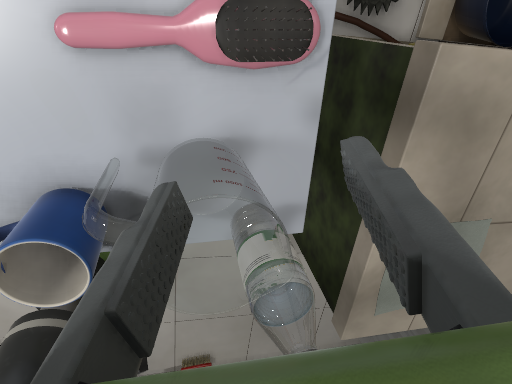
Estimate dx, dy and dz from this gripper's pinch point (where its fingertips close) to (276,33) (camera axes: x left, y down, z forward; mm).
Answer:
(-16, -138, 142)

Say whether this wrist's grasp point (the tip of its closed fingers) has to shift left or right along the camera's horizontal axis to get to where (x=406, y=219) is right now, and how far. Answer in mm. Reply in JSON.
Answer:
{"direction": "right", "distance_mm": 36}

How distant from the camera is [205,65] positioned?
30.9 centimetres

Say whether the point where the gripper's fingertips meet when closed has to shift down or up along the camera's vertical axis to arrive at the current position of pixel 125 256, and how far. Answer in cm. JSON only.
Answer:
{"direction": "down", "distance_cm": 2.8}

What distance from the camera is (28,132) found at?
0.304 metres

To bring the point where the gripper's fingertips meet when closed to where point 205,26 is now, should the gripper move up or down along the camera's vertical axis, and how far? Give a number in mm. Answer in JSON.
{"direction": "up", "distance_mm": 138}

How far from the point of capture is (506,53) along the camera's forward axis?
0.406m

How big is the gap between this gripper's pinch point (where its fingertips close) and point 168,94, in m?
0.211

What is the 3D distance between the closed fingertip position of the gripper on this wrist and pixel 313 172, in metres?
0.662

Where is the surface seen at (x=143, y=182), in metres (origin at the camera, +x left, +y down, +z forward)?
(0.127, -0.011, 0.354)

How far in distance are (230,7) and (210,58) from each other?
4.5cm

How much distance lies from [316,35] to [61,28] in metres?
0.222

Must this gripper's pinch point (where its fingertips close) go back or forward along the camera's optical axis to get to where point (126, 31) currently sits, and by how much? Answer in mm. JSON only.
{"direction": "forward", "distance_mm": 120}

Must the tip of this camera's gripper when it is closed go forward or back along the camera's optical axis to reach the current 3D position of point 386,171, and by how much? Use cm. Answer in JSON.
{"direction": "back", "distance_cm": 4.6}

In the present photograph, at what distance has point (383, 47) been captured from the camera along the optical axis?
50.9cm

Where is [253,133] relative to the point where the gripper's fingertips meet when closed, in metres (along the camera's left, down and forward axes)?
(0.005, -0.059, 0.208)

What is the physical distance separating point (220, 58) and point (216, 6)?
4.2cm

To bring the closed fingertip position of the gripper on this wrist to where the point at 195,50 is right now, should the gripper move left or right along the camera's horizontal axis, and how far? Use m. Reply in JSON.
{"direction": "left", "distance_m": 0.057}

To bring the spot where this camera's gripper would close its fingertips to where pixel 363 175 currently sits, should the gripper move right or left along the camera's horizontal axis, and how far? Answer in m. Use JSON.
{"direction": "right", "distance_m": 0.033}

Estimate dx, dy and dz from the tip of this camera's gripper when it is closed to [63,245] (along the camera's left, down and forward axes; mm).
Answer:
(165, 52, 119)
